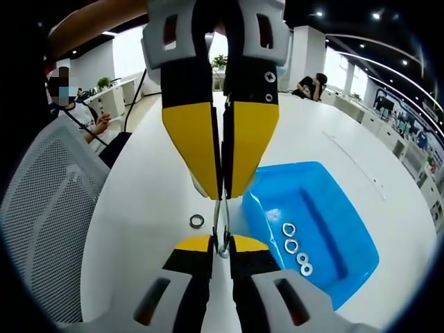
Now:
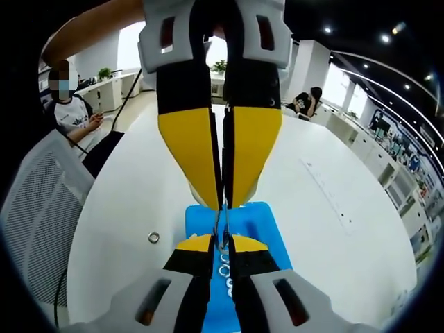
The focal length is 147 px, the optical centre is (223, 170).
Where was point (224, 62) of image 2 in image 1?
[223, 57]
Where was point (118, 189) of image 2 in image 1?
[141, 173]
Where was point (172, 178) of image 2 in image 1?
hidden
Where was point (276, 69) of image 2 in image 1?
on the gripper
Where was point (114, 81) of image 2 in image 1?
[115, 89]
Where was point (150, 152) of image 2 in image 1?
hidden
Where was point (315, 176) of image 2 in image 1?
[341, 147]
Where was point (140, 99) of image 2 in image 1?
[143, 103]
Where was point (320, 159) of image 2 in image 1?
[340, 133]
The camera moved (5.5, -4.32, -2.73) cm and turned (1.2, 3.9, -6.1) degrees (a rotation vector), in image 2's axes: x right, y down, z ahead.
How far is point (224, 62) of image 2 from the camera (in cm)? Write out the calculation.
Same point in image 1: (223, 57)
Lens distortion: too large to triangulate
Depth ≈ 247.7 cm
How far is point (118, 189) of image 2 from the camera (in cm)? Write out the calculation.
Same point in image 1: (141, 173)
Lens distortion: too large to triangulate
Depth ≈ 24.1 cm
